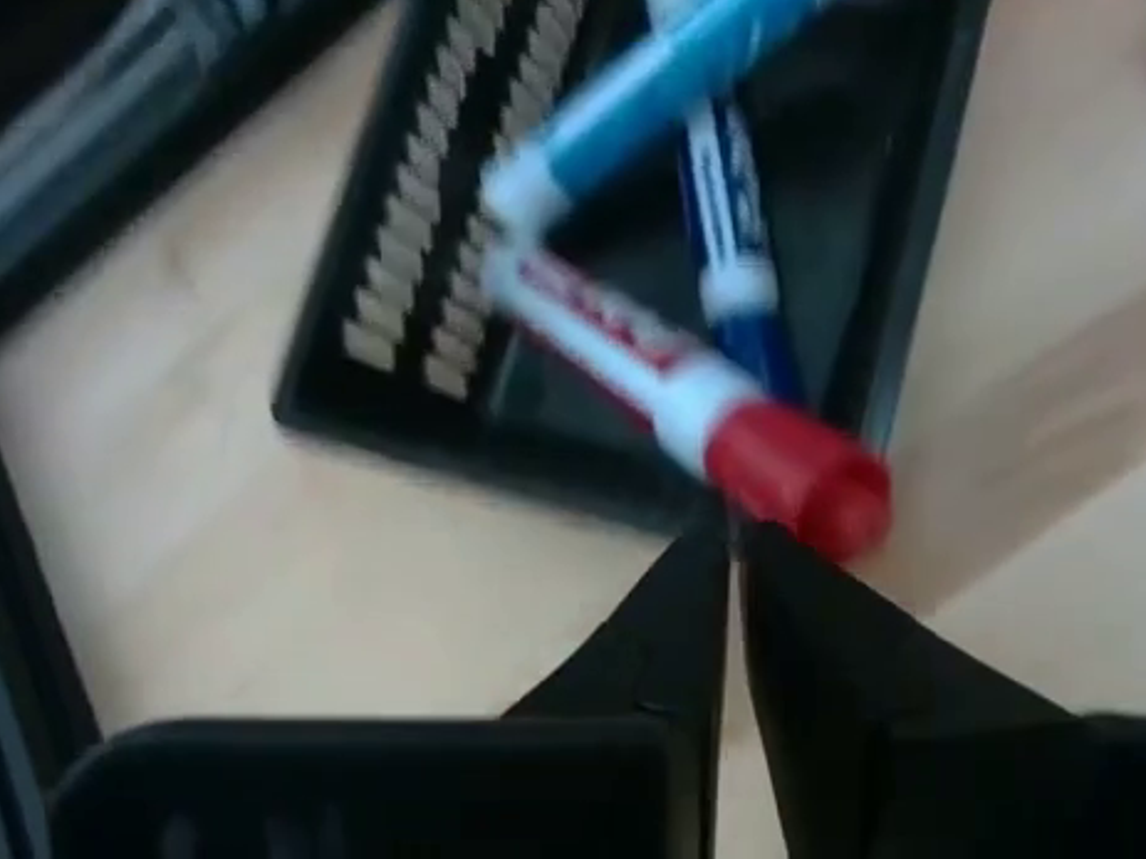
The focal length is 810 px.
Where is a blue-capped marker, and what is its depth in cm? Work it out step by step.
Position in the image: (704, 45)
Opposite edges: (638, 45), (691, 111)
Size in the image = √((691 − 638)² + (111 − 45)²) = 85 px
Real size ≈ 1.7 cm
Distance from the camera = focal length × real size / size in the image = 810 × 1.7 / 85 = 16.2 cm
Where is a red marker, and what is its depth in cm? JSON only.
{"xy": [793, 471], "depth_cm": 10.8}
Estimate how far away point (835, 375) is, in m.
0.172
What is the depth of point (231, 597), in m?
0.211
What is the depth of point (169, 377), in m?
0.231
